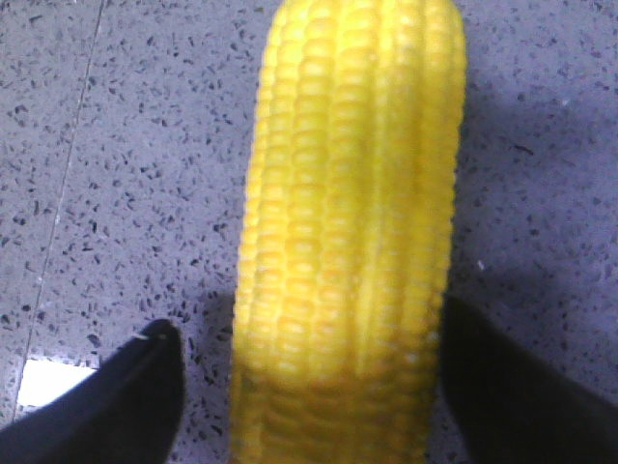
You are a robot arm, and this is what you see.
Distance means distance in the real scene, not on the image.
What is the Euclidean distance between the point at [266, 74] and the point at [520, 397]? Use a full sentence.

The estimated distance from the point at [520, 397] to the point at [266, 74] is 8.7cm.

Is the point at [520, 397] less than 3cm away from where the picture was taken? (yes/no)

no

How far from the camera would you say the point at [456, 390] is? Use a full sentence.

The estimated depth of the point at [456, 390] from the camera is 11.3cm.

